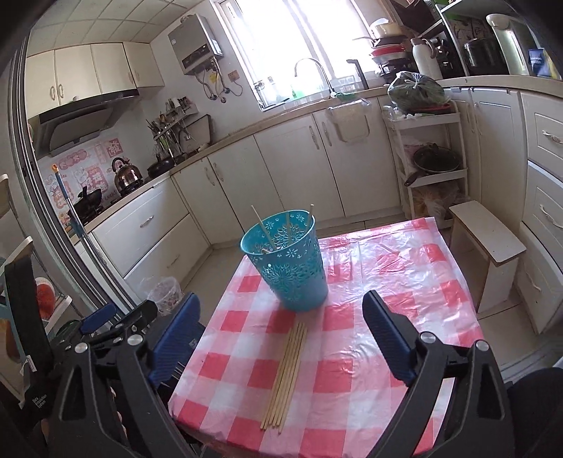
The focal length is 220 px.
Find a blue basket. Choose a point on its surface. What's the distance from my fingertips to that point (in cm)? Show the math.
Where the fingertips would meet: pixel (283, 295), depth ≈ 12.9 cm
Blue basket: pixel (294, 272), depth ≈ 33.8 cm
Forward = object depth − fingertip depth = 33.8 − 12.9 = 20.9 cm
Right of the fingertips ≈ 1.9 cm
Down from the fingertips ≈ 2.1 cm
Straight-line distance = √(forward² + right² + down²) = √(20.9² + 1.9² + 2.1²) = 21.1 cm
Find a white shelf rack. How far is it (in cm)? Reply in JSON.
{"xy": [405, 169], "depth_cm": 85.5}
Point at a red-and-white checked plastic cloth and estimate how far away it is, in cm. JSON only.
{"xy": [347, 396], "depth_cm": 22.4}
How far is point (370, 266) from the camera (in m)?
0.42
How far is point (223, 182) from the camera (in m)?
1.41
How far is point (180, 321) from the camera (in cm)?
9.4
